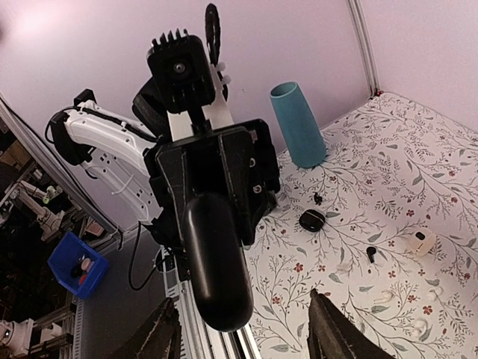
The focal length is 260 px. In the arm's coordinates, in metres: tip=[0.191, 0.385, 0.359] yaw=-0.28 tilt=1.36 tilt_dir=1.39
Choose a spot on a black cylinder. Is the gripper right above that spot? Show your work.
Black cylinder: pixel (219, 277)
Going straight down, the gripper lands at: (246, 311)
Error right in the picture: about -0.008 m
Error up in the picture: about 0.012 m
Picture right, in the arm's axes = (cos(yaw), sin(yaw)) = (cos(-0.28), sin(-0.28)) = (0.961, -0.276)
Picture up, in the arm's axes = (-sin(yaw), cos(yaw)) = (0.276, 0.961)
Move = error right * picture right + error up * picture up = -0.008 * (0.961, -0.276) + 0.012 * (0.276, 0.961) = (-0.004, 0.014) m
New position = tip + move = (0.191, 0.385) + (-0.004, 0.014) = (0.187, 0.399) m
Length of the move = sqrt((-0.004)^2 + 0.014^2) = 0.015 m
Lined up (within 0.02 m)? 0.015 < 0.02, so yes
